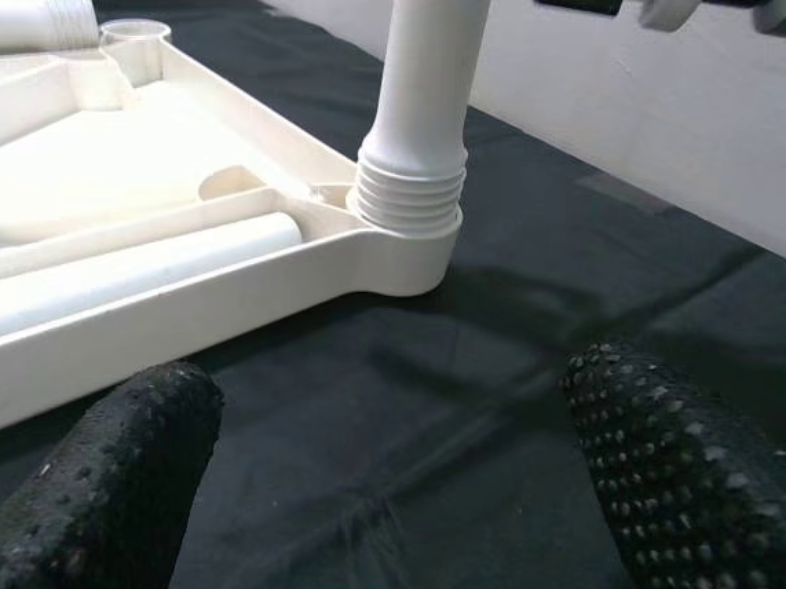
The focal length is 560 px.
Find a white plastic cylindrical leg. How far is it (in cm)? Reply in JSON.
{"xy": [410, 157], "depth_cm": 24.1}
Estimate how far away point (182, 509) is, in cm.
8.2
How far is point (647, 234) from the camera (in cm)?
37.4
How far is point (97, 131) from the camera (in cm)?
38.6
